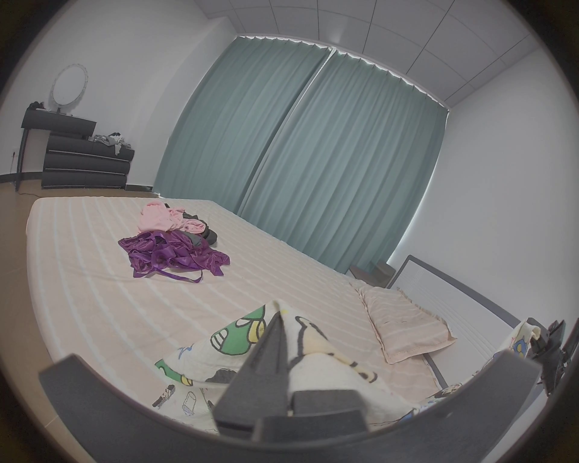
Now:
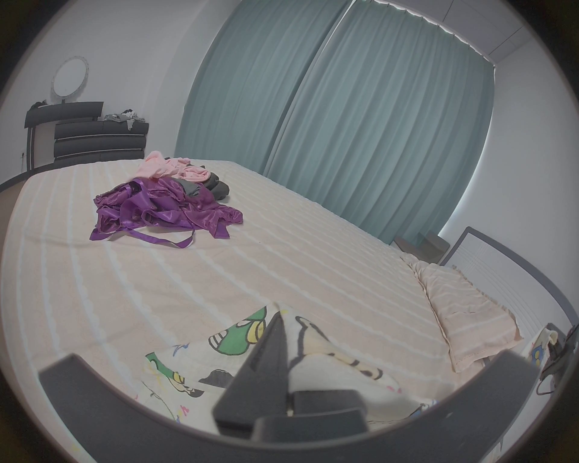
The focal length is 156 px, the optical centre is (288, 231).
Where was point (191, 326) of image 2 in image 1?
[214, 325]
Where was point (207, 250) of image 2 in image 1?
[212, 283]
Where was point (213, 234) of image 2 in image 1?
[213, 273]
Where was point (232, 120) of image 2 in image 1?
[212, 160]
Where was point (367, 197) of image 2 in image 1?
[324, 234]
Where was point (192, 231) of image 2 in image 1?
[200, 271]
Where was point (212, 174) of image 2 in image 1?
[206, 226]
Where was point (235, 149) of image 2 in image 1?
[214, 187]
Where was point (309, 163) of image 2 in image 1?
[277, 205]
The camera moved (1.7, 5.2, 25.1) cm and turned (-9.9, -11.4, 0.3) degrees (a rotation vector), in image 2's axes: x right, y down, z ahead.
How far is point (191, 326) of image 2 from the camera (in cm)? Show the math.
Same point in image 1: (214, 325)
Lens distortion: too large to triangulate
Depth by eye ~ 17.8 cm
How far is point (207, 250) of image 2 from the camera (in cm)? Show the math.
Same point in image 1: (212, 283)
Lens distortion: too large to triangulate
Depth by eye ~ 32.1 cm
